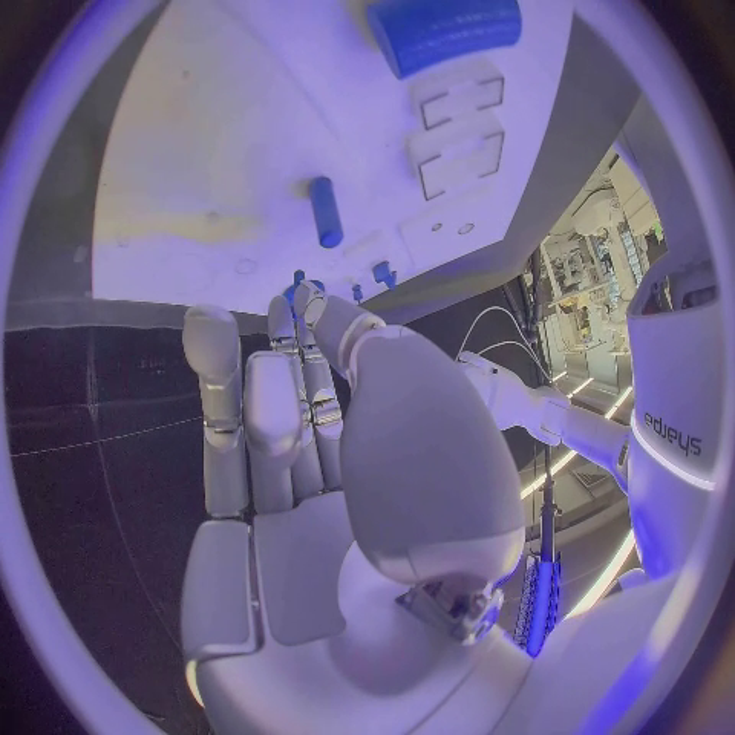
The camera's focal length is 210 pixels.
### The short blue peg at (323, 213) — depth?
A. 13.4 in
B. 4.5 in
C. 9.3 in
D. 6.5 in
B. 4.5 in

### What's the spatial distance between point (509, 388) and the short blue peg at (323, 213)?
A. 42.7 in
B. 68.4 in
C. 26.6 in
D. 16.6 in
D. 16.6 in

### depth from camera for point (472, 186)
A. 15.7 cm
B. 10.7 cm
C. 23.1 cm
A. 15.7 cm

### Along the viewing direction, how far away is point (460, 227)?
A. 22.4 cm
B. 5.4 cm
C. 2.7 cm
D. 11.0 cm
A. 22.4 cm

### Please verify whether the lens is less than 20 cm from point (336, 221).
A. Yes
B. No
A. Yes

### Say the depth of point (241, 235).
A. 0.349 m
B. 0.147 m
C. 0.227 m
B. 0.147 m

